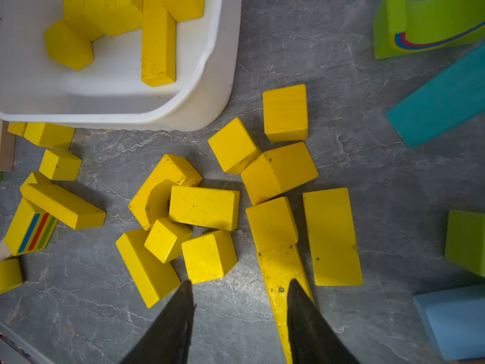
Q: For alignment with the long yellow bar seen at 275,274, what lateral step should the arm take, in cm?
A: 2.7 centimetres to the right
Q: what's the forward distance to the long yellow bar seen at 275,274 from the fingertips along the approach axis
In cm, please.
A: 4.2 centimetres
